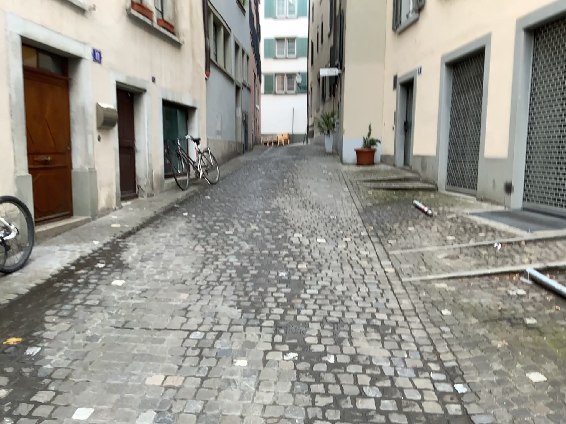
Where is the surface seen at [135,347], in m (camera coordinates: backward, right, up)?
(-2.85, -0.87, -0.82)

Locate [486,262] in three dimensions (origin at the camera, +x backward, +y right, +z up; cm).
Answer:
(-431, 191, -47)

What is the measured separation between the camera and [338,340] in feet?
9.75

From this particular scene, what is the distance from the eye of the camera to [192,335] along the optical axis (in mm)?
3000

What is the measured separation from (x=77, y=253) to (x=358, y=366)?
3154mm

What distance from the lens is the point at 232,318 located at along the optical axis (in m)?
3.26

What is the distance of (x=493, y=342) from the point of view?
290cm

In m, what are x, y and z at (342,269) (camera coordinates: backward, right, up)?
(-4.30, 0.59, -0.52)

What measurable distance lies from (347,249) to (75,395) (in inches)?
123

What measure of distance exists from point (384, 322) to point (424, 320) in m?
0.29

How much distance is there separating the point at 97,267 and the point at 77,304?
2.80 feet

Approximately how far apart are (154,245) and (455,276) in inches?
118

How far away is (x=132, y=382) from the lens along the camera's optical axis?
98.0 inches

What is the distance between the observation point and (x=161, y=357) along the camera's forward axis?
2.74 m

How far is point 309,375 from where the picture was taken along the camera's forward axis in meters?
2.58

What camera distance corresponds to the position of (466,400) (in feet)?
7.77

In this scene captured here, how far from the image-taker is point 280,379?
2529mm

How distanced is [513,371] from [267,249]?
2.73 m
